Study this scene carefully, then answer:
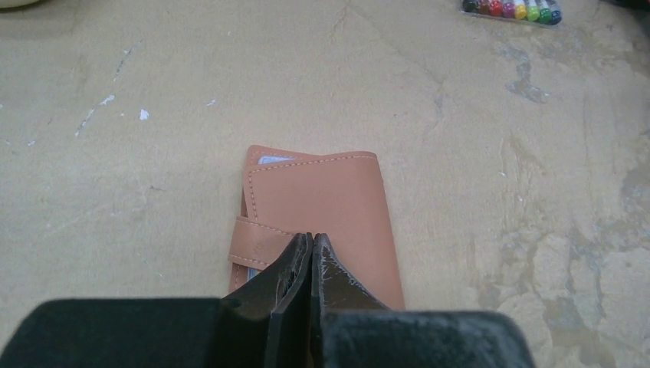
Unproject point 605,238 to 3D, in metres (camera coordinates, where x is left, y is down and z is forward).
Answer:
(-0.164, 0.031, 0.194)

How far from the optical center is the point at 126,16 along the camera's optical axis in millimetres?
190

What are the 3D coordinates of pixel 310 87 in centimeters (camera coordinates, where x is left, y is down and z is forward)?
(1.2, -5.9, 19.5)

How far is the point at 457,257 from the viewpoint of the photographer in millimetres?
173

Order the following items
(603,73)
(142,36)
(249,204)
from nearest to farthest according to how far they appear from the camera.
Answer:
(249,204), (142,36), (603,73)

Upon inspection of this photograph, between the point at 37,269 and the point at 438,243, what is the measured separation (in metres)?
0.184

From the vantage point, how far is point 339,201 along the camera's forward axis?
0.522 ft

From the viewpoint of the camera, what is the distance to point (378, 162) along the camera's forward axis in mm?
176

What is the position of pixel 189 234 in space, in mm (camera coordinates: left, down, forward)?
(65, 22, 153)

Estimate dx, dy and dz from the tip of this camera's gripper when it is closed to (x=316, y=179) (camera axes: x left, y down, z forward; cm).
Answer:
(-0.1, -2.9, 1.0)

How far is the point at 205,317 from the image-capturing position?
32mm

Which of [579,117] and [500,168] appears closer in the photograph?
[500,168]

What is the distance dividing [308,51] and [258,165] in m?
0.092

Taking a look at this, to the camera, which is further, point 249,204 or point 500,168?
point 500,168

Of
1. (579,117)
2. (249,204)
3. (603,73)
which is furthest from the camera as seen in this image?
(603,73)

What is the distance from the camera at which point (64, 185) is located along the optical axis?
0.150 metres

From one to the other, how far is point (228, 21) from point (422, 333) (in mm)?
219

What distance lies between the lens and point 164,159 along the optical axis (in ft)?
0.536

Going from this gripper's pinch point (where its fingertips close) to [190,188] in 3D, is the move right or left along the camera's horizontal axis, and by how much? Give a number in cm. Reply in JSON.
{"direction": "left", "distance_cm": 6.0}

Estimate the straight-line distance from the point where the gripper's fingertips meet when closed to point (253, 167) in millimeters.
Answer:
45

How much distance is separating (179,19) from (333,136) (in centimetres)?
11.8

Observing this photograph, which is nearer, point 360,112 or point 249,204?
point 249,204

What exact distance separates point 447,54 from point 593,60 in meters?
0.127

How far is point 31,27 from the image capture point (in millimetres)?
176

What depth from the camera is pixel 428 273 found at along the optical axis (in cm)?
16.7

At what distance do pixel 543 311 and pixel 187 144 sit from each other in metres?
0.205

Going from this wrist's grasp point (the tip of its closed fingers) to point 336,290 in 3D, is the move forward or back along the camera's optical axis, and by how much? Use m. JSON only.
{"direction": "back", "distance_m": 0.065}
